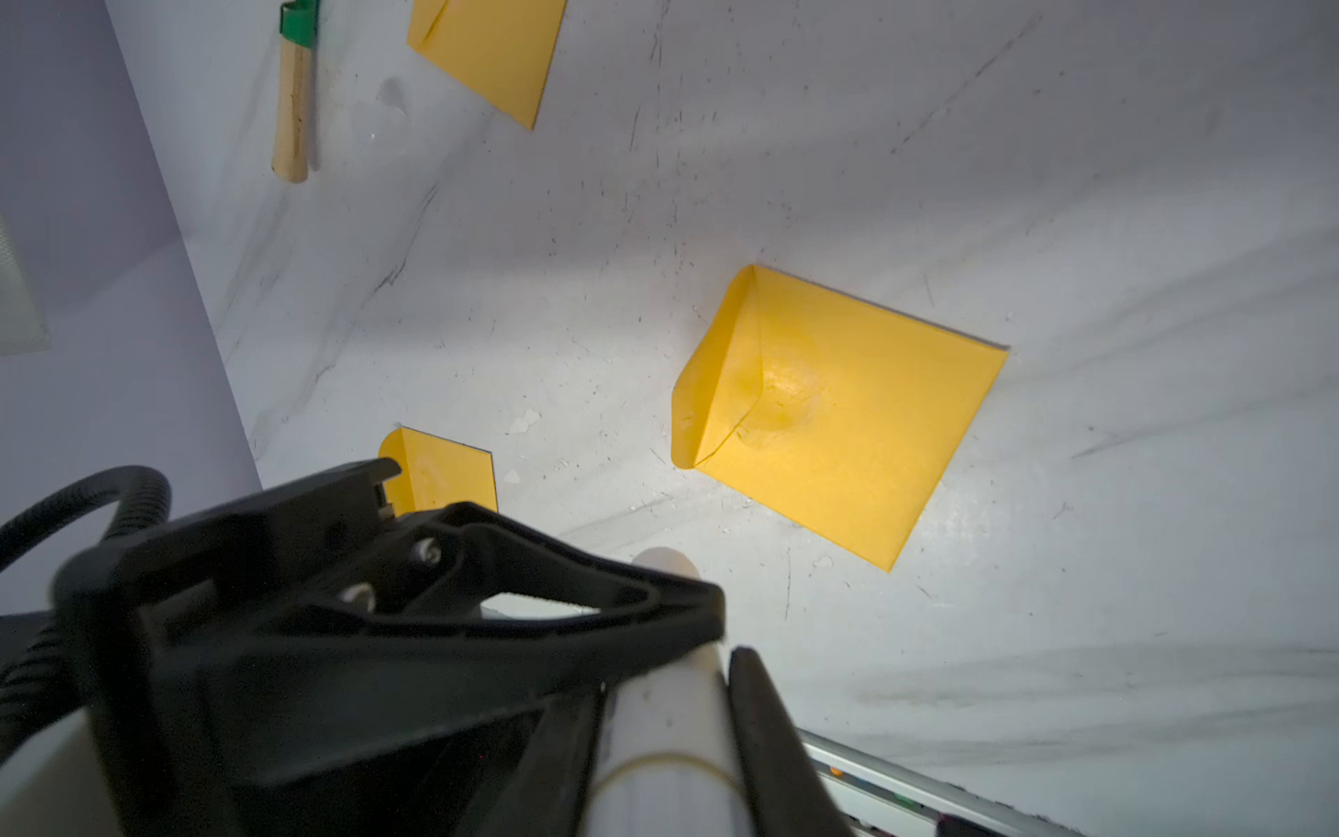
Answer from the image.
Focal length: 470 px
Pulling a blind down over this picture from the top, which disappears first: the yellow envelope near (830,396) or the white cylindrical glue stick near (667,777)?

the yellow envelope

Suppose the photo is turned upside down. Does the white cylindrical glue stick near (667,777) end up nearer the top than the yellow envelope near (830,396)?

yes

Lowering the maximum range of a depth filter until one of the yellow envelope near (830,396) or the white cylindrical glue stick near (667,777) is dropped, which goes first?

the yellow envelope

